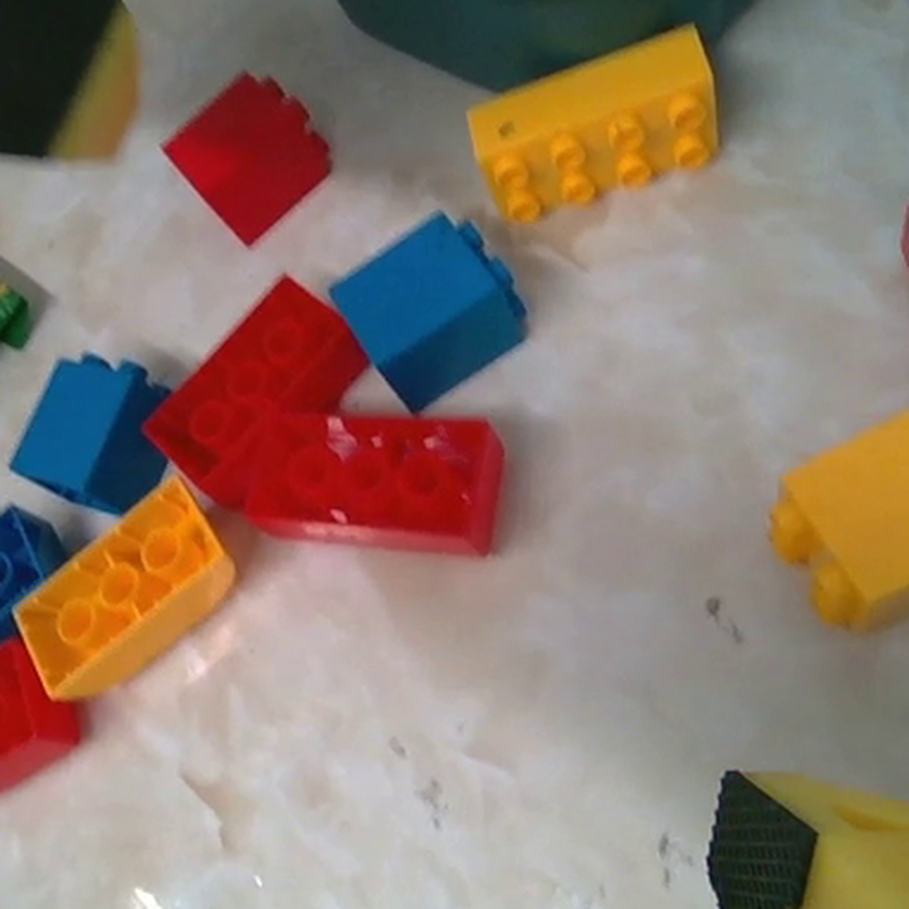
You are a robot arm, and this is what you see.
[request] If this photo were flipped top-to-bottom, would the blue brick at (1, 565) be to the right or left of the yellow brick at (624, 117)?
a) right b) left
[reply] b)
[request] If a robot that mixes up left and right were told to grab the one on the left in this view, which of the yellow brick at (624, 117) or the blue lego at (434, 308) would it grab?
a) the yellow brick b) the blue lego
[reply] a)
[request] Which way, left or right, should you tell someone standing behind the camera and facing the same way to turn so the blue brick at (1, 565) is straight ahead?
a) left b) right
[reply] a)
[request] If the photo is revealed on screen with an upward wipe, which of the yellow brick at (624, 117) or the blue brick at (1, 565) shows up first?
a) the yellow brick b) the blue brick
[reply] b)
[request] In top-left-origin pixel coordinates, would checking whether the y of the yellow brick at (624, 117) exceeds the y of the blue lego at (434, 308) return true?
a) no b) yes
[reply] a)
